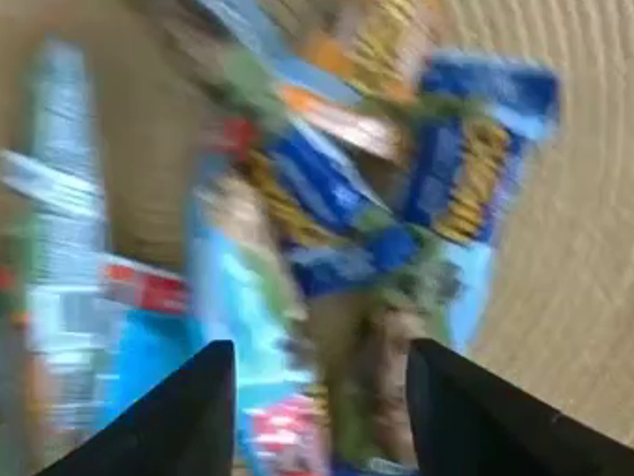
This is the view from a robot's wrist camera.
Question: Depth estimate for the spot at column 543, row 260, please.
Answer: Roughly 19.4 centimeters from the viewpoint.

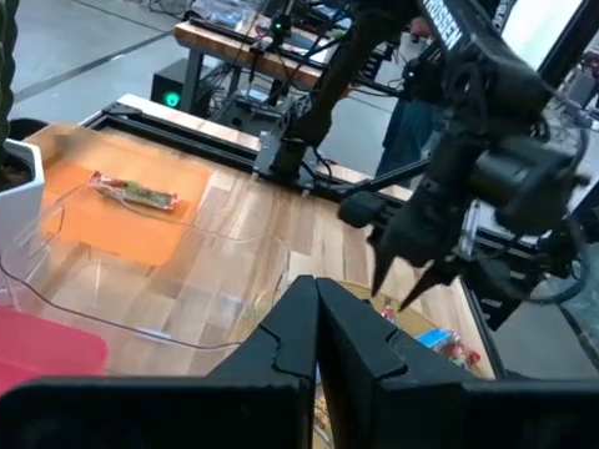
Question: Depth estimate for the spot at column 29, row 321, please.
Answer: Roughly 34.7 centimeters from the viewpoint.

